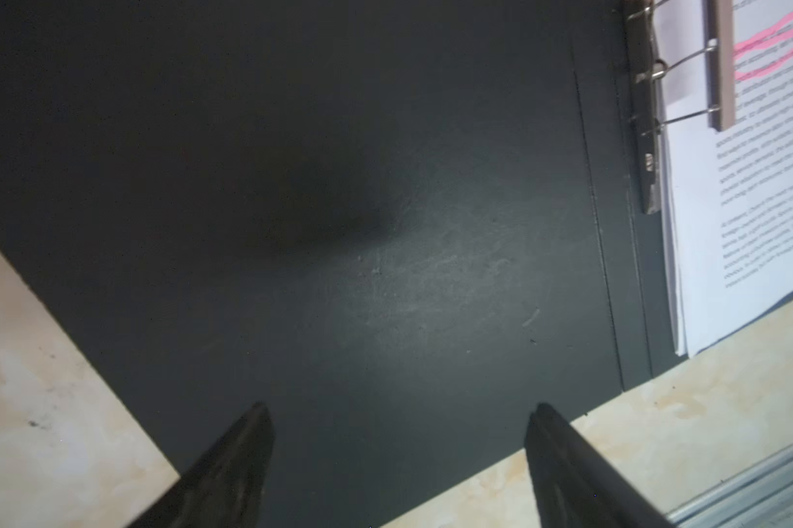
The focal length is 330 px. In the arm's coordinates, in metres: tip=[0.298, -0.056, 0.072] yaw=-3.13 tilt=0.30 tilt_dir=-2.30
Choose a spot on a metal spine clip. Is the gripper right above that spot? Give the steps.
Metal spine clip: at (650, 68)
Spot straight below the gripper: (369, 316)
Gap right in the picture ~ 0.128 m
Gap up in the picture ~ 0.105 m
Picture right, in the arm's axes = (cos(yaw), sin(yaw)) = (cos(-3.13), sin(-3.13)) = (-1.000, -0.012)
Picture up, in the arm's axes = (-sin(yaw), cos(yaw)) = (0.012, -1.000)
Move = gap right * picture right + gap up * picture up = 0.128 * (-1.000, -0.012) + 0.105 * (0.012, -1.000) = (-0.127, -0.107) m
Goal = tip + move = (0.298, -0.056) + (-0.127, -0.107) = (0.171, -0.163) m
Distance to move = sqrt((-0.127)**2 + (-0.107)**2) = 0.166 m
Lined up (within 0.02 m)? 0.166 >= 0.02, so no
